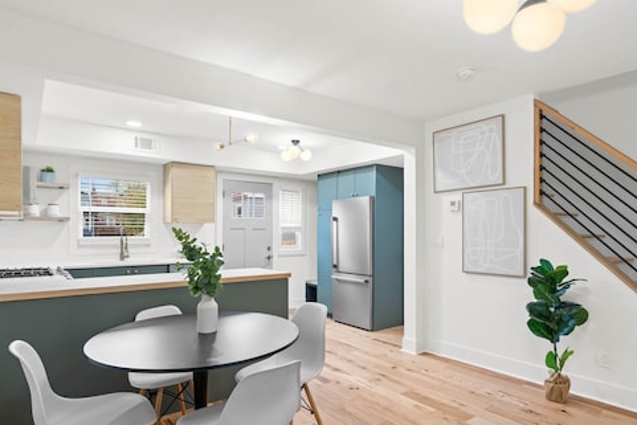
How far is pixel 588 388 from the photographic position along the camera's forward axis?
115 inches

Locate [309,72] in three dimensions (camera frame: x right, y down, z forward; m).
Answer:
(-0.06, -1.07, 3.13)

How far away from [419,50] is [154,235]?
14.8 ft

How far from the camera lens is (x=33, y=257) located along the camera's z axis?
5.08 metres

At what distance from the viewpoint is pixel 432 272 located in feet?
14.0

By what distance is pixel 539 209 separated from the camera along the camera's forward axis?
130 inches

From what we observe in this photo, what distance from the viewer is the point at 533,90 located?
10.9 ft

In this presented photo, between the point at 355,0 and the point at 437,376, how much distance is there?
308cm

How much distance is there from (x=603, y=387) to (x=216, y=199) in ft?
17.6

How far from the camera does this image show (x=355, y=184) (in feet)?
18.6

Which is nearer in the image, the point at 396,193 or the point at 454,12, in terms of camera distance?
the point at 454,12

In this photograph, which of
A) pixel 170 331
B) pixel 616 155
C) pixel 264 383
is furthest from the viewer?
pixel 616 155

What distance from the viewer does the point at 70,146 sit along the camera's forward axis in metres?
4.82

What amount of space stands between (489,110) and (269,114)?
2.09 metres

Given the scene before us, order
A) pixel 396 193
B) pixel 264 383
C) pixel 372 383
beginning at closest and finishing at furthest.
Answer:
pixel 264 383 → pixel 372 383 → pixel 396 193

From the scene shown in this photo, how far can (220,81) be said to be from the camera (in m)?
3.08

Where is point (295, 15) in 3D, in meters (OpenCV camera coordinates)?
(-0.12, -1.12, 2.36)

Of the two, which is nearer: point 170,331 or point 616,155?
point 170,331

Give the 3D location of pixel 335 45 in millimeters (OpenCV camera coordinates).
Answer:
(127, -1096, 2695)

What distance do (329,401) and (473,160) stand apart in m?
2.61

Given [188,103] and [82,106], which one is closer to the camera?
[188,103]

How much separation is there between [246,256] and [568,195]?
15.3ft

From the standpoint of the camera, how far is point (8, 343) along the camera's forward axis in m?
2.44
